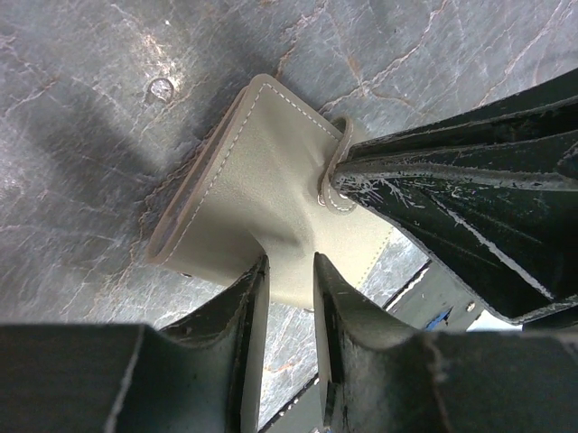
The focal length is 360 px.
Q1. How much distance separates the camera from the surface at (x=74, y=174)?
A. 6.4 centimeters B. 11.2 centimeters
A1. B

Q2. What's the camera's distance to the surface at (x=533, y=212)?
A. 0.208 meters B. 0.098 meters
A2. B

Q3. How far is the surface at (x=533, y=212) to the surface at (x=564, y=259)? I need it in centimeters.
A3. 1.9 centimeters

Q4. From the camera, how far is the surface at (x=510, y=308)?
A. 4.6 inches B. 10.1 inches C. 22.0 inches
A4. A

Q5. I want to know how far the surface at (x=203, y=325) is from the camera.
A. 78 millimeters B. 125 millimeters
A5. A

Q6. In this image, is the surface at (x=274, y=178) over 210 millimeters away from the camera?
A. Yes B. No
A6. B

